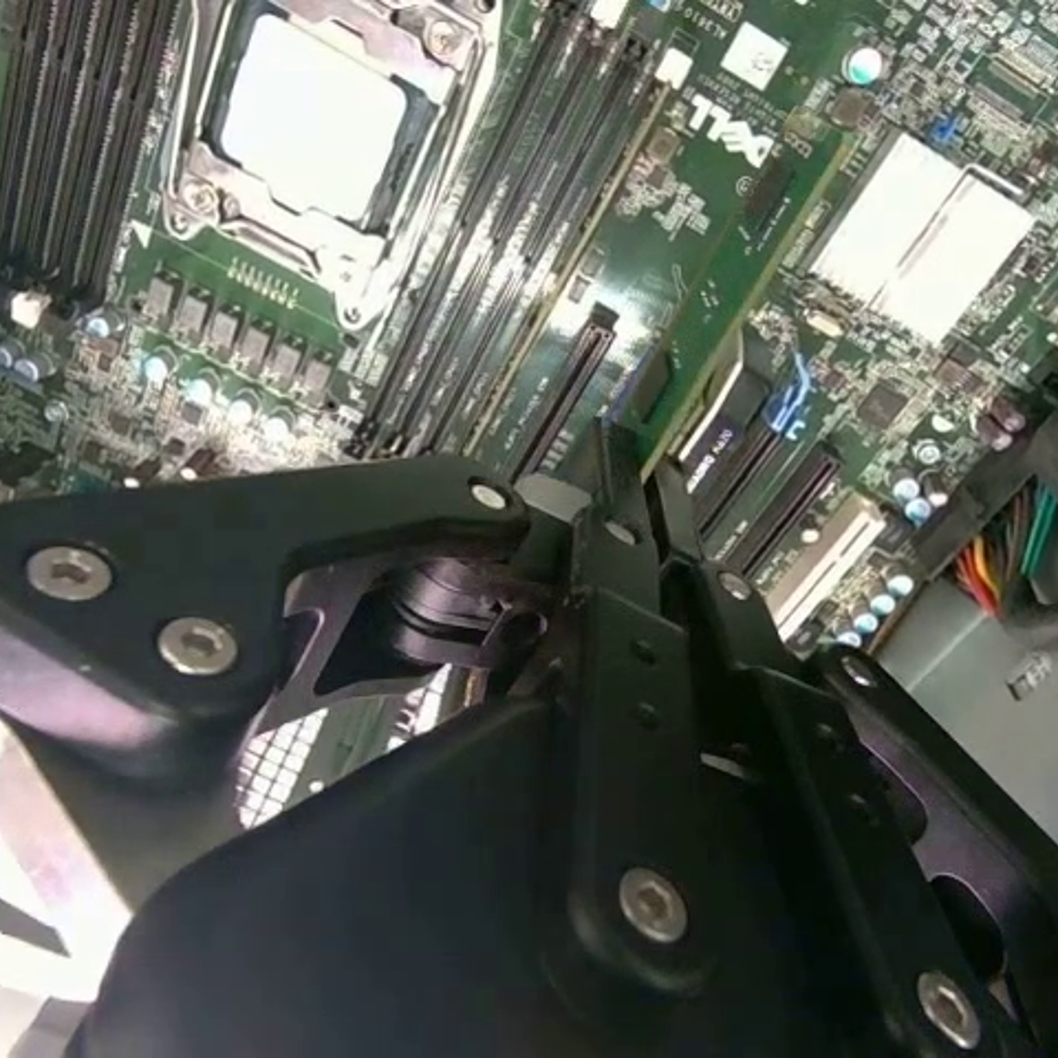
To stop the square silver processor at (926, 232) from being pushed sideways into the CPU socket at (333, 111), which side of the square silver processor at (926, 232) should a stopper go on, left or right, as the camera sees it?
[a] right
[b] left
[b] left

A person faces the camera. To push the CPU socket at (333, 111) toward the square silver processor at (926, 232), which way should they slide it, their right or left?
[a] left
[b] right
[a] left

